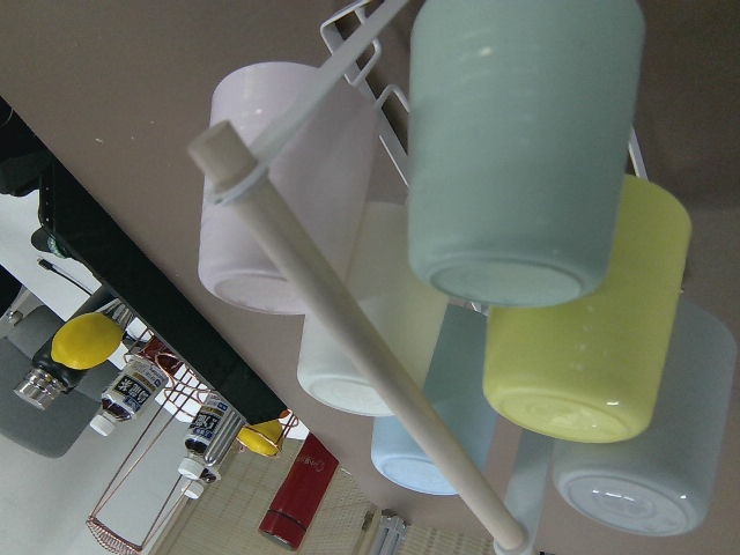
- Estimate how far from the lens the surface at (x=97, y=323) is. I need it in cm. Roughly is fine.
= 69
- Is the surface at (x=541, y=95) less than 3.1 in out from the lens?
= no
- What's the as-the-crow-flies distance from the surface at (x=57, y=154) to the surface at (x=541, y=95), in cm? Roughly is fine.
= 49
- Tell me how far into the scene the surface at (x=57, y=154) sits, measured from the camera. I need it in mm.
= 495
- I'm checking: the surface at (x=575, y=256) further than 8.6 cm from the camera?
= yes
